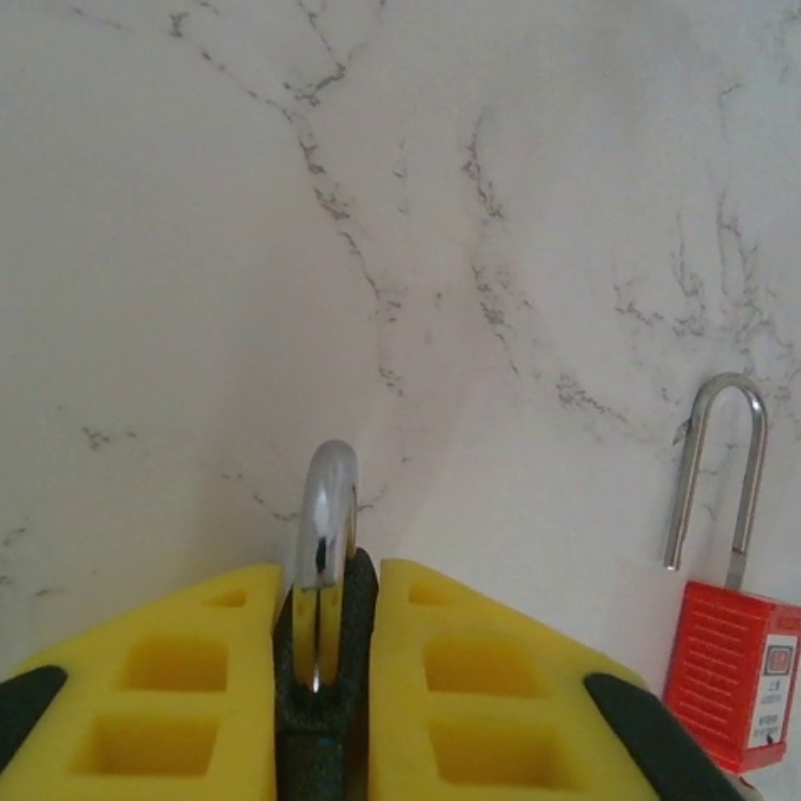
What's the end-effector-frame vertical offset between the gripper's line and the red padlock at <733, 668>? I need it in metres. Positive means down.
0.075

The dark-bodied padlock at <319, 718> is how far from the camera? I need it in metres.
0.067

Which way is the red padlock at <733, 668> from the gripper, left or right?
right

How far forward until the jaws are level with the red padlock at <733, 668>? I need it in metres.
0.048

